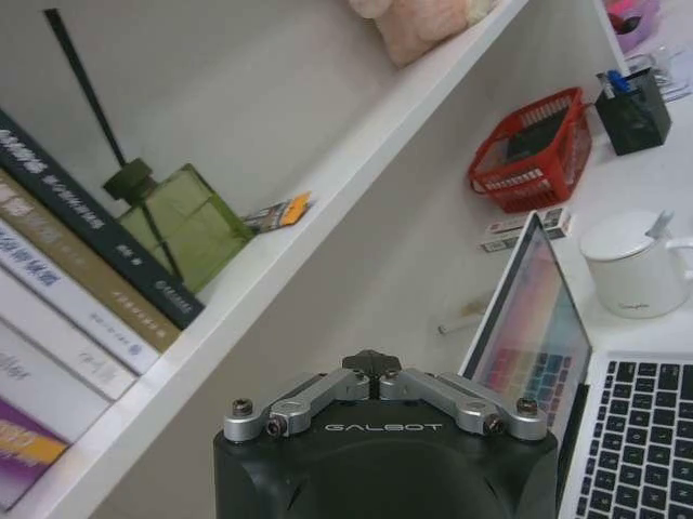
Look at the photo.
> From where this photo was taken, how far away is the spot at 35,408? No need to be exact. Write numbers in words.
Two hundred sixty-three millimetres
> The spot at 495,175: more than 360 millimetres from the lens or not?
Yes
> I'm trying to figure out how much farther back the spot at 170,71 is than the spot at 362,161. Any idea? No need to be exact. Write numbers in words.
One hundred thirty-seven millimetres
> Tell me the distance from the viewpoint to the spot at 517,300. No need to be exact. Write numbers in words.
Three hundred fifty-nine millimetres
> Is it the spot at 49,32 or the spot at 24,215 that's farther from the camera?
The spot at 49,32
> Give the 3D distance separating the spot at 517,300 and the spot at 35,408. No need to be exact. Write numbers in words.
Three hundred fifty-six millimetres
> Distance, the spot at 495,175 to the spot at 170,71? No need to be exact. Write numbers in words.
Five hundred fifty-three millimetres
